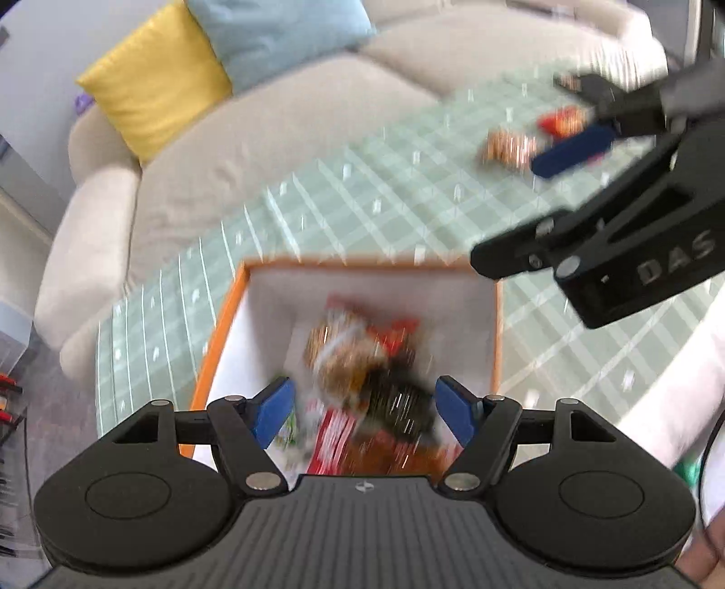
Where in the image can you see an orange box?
(218,335)

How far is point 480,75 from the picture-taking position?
511 mm

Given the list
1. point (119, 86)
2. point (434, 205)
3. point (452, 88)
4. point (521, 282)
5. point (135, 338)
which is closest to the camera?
point (521, 282)

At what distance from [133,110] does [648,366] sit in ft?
3.901

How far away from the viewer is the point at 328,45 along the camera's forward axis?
702 mm

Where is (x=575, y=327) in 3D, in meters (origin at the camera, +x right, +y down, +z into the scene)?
(0.191, 0.022, 0.264)

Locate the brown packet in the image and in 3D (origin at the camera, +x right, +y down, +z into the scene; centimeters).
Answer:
(508,145), at (18.1, -19.9, 36.6)

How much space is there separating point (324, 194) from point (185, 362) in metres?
0.288

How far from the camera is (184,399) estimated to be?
35.0cm

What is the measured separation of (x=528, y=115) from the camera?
416 mm

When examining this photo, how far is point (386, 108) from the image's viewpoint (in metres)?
0.524

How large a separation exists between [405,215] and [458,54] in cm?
49.1

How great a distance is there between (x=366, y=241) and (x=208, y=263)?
0.239 meters

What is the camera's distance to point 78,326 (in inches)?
21.20

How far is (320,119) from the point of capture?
55.1cm

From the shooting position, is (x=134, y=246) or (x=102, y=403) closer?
(x=102, y=403)

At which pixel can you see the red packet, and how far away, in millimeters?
[560, 120], 365 millimeters

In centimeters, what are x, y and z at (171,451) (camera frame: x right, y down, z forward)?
(-4.4, 3.4, 6.3)

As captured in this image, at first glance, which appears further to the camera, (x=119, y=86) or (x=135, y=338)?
(x=119, y=86)

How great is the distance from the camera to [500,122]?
423mm
